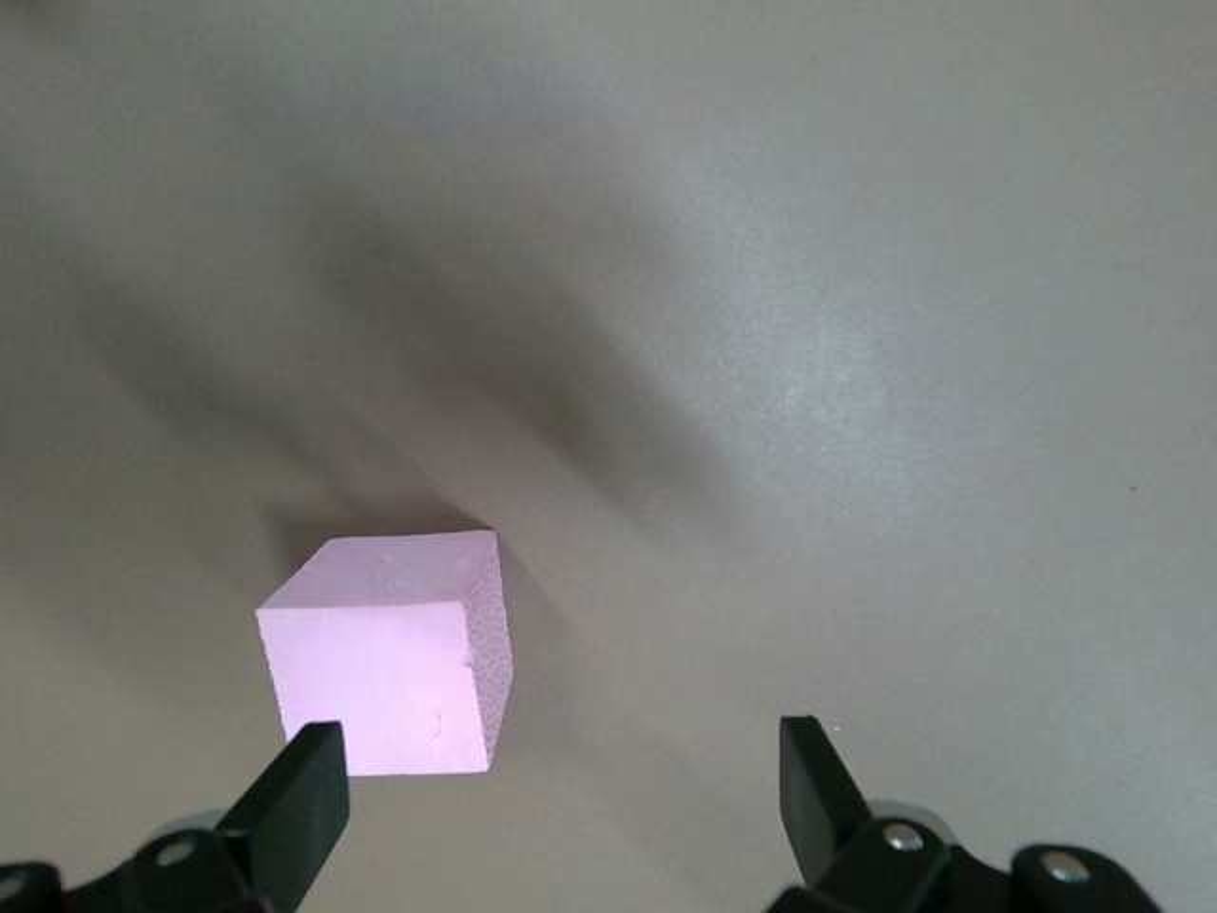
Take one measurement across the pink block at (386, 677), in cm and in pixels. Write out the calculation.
True size: about 8.0 cm
Edges: (379, 536), (392, 772)
Size in pixels = sqrt((392 - 379)^2 + (772 - 536)^2) = 236 px
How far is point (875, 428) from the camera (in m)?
0.256
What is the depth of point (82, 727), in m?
0.296
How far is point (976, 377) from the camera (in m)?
0.250
